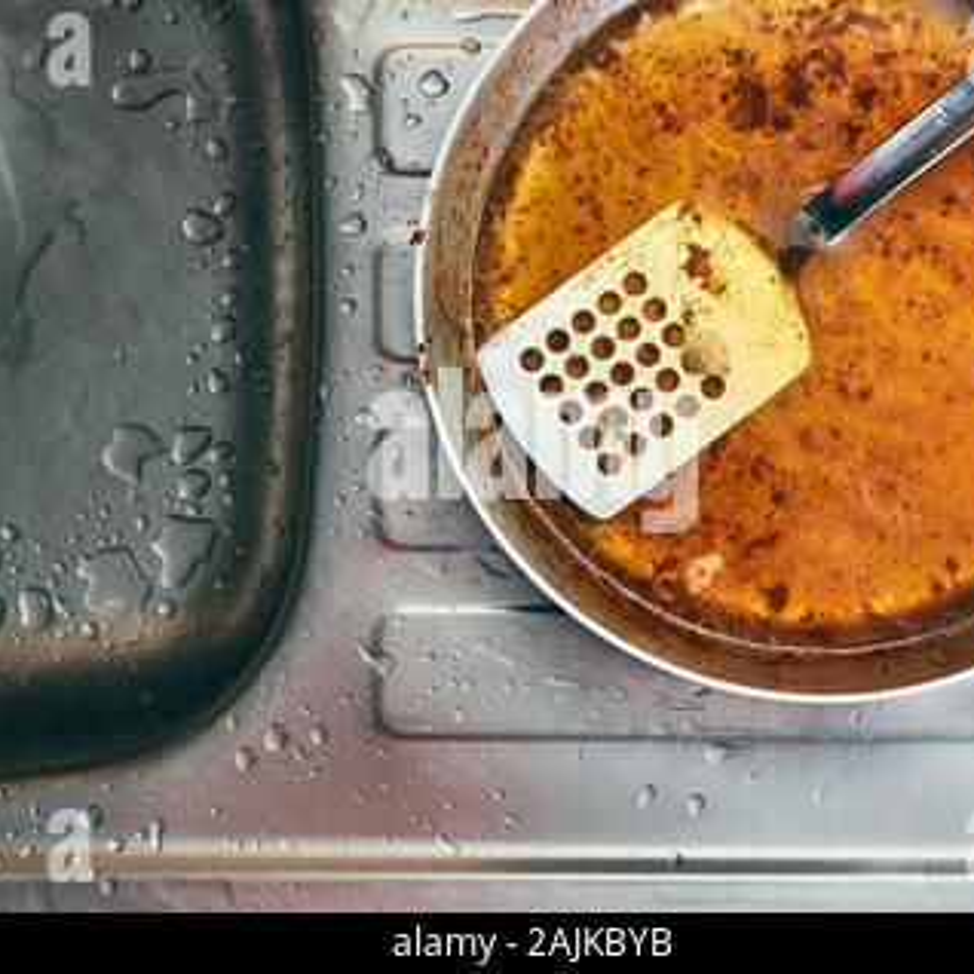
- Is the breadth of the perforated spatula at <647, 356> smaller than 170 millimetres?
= Yes.
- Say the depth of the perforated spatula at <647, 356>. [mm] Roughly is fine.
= 698
